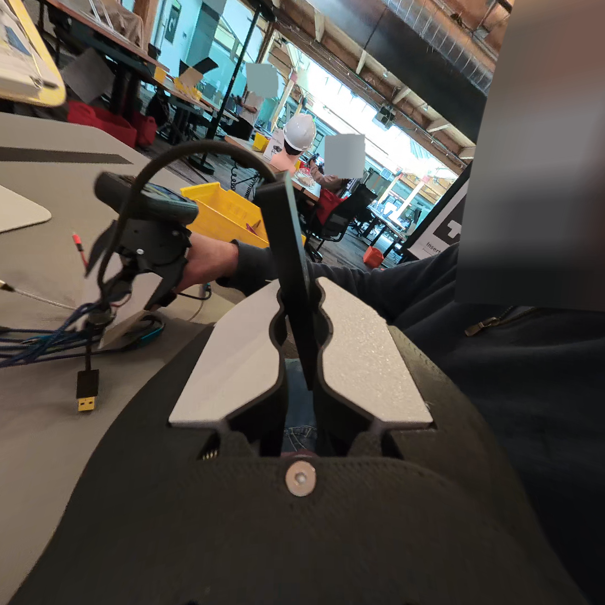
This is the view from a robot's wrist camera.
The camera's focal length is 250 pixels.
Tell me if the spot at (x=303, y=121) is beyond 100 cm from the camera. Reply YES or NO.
YES

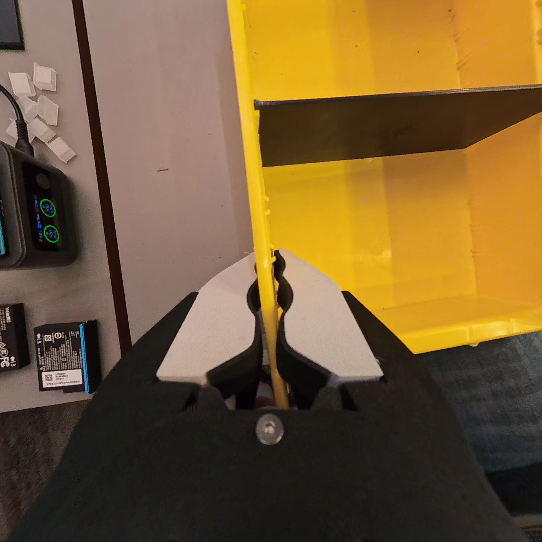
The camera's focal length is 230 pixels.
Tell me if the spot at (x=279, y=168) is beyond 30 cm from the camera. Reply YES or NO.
NO

